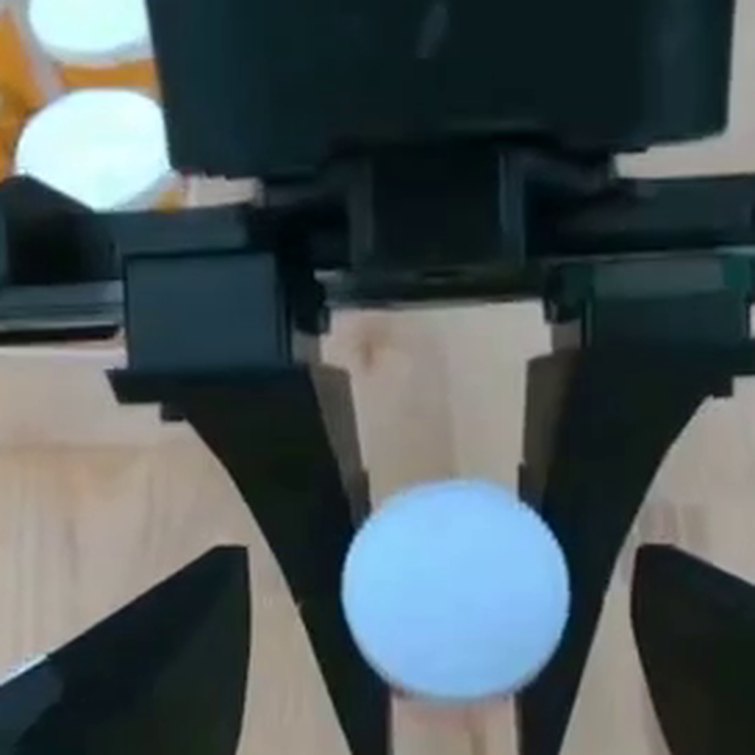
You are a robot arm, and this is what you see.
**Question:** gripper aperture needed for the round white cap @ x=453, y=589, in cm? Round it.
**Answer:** 2 cm

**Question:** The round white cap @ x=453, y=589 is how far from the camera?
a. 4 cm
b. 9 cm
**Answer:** b

